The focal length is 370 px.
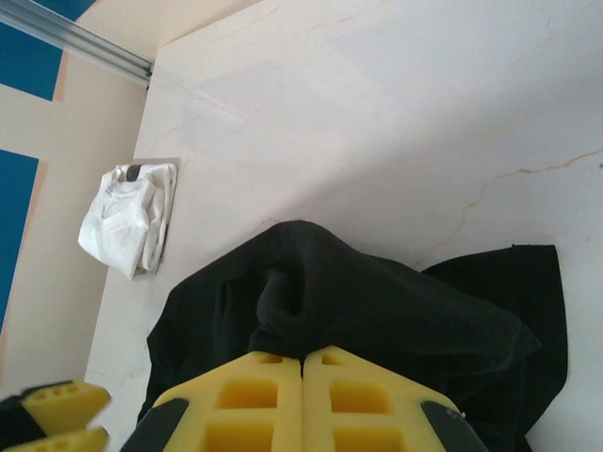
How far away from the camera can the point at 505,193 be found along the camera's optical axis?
0.829ft

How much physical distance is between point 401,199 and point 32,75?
2.269 ft

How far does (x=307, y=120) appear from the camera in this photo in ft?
1.294

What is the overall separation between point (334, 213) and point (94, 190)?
57.9 cm

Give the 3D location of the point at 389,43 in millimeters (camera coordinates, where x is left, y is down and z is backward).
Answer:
(-83, -168, -339)

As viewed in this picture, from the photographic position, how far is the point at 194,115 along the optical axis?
0.560 m

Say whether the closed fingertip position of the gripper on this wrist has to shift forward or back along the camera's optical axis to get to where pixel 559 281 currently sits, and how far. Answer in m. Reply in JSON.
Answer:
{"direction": "forward", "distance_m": 0.128}

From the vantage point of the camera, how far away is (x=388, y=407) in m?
0.066

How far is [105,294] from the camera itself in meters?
0.678

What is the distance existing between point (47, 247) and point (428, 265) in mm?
686

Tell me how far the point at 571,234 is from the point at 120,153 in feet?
2.523

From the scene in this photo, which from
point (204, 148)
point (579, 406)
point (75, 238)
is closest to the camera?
point (579, 406)

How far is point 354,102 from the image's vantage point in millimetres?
355

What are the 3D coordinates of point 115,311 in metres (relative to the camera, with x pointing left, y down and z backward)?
(0.318, 0.147, -0.635)

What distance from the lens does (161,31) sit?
631 millimetres

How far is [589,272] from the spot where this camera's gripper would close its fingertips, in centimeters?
20.8

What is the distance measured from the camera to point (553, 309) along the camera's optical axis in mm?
220

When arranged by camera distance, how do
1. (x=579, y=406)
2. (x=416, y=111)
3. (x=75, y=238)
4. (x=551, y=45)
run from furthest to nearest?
(x=75, y=238) > (x=416, y=111) > (x=551, y=45) > (x=579, y=406)

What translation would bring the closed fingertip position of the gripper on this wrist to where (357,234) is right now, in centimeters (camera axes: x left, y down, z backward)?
(-5.0, -2.6, -23.4)

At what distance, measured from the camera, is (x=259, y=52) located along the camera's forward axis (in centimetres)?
47.2

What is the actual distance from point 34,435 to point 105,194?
0.417 meters

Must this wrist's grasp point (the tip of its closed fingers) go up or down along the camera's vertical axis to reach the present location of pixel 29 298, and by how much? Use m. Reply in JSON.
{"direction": "down", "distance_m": 0.098}

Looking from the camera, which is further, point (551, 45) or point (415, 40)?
point (415, 40)

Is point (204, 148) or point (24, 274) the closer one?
point (204, 148)

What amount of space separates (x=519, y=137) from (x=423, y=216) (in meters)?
0.085

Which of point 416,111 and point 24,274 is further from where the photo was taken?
point 24,274

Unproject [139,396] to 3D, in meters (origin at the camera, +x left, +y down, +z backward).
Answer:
(0.232, 0.248, -0.533)
